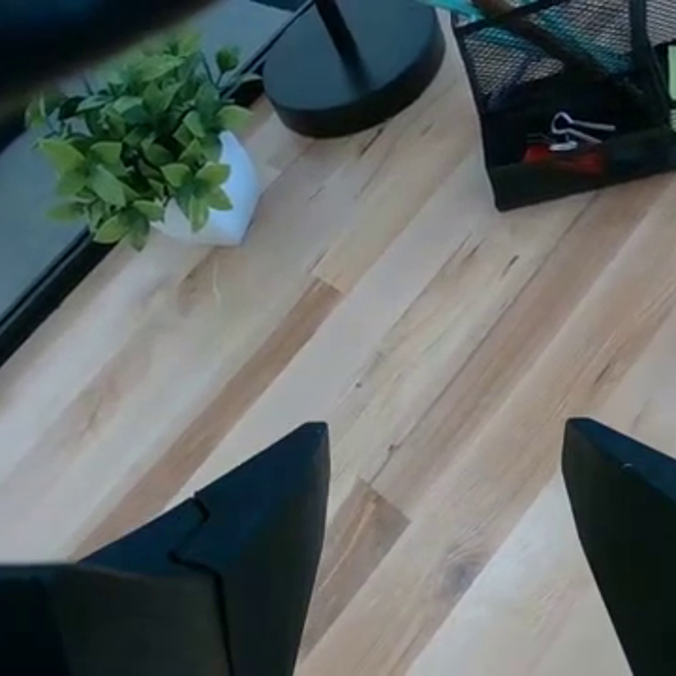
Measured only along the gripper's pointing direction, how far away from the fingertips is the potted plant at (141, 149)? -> 28.4 centimeters
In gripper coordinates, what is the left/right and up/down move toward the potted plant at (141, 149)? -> Left 16.3 centimeters and up 4.1 centimeters
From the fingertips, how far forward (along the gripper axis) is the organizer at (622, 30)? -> 31.7 centimeters
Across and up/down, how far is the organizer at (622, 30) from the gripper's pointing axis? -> Right 12.8 centimeters and up 10.9 centimeters
